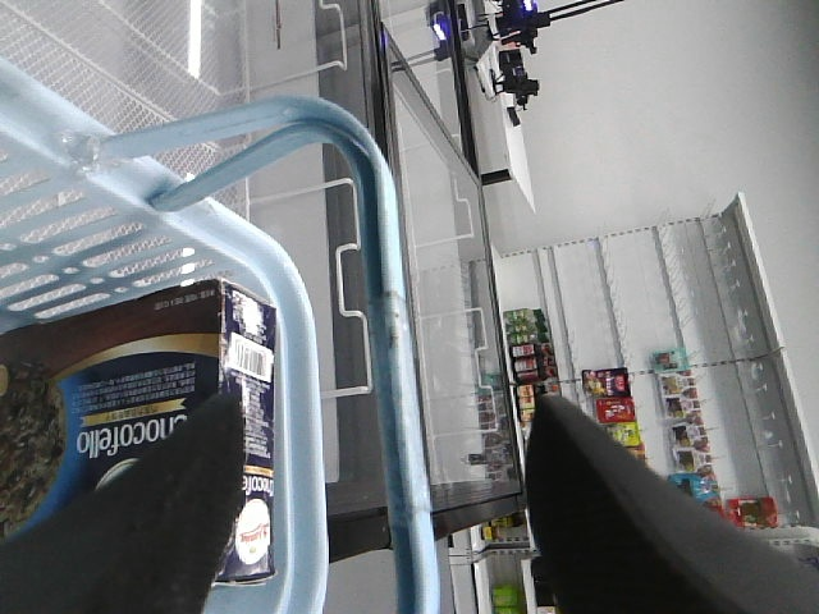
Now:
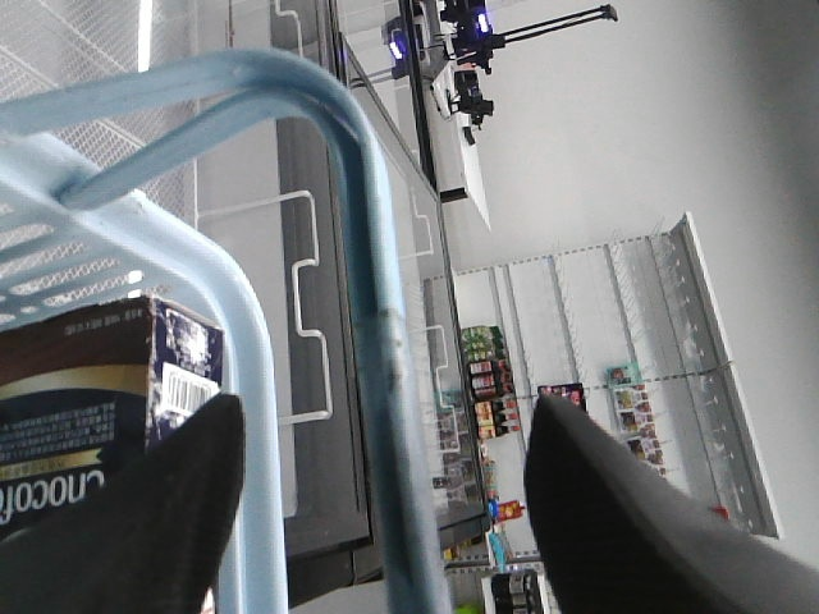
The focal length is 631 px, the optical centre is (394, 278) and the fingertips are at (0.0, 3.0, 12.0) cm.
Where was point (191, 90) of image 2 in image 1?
[253, 124]
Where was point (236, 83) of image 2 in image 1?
[285, 120]
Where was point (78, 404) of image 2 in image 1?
[166, 364]
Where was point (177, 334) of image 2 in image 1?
[240, 310]
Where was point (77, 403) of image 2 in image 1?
[165, 363]
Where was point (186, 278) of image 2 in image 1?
[245, 264]
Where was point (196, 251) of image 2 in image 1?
[253, 242]
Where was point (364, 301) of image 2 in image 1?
[374, 286]
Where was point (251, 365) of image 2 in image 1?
[297, 338]
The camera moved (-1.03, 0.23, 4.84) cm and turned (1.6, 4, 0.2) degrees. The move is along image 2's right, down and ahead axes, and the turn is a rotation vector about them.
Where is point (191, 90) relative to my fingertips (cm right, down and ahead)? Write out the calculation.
Match in image 1: (253, 124)
Lens distortion: small
With the camera's turn undone = (253, 124) rotated by (-1.6, -4, -0.2) degrees = (206, 140)
Parallax in y = 140 − 90 = 50 px
Pixels from centre = 140 − 278 = -138 px
Depth = (focal length × move down − pixels from centre × move ahead) ÷ parallax = (631 × 0.23 − (-138) × 4.84) ÷ 50 = (145.13 − (-667.92)) ÷ 50 = 813.05 ÷ 50 = 16.3 cm
Right of the camera = (x − centre x) × depth ÷ focal length = (191 − 394) × 16.3 ÷ 631 = -5.2 cm
Down from the camera = (y − centre y) × depth ÷ focal length = (90 − 278) × 16.3 ÷ 631 = -4.9 cm
Offset = (right, down, depth) − fingertips = (-5.2, -4.9, 16.3) − (0.0, 3.0, 12.0) = (-5.2, -7.9, 4.3) cm
Between the fingers? no
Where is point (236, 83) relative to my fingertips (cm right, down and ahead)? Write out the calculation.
Match in image 1: (285, 120)
Lens distortion: small
With the camera's turn undone = (285, 120) rotated by (-1.6, -4, -0.2) degrees = (239, 137)
Parallax in y = 137 − 83 = 54 px
Pixels from centre = 137 − 278 = -141 px
Depth = (focal length × move down − pixels from centre × move ahead) ÷ parallax = (631 × 0.23 − (-141) × 4.84) ÷ 54 = (145.13 − (-682.44)) ÷ 54 = 827.57 ÷ 54 = 15.3 cm
Right of the camera = (x − centre x) × depth ÷ focal length = (236 − 394) × 15.3 ÷ 631 = -3.8 cm
Down from the camera = (y − centre y) × depth ÷ focal length = (83 − 278) × 15.3 ÷ 631 = -4.7 cm
Offset = (right, down, depth) − fingertips = (-3.8, -4.7, 15.3) − (0.0, 3.0, 12.0) = (-3.8, -7.7, 3.3) cm
Between the fingers? no
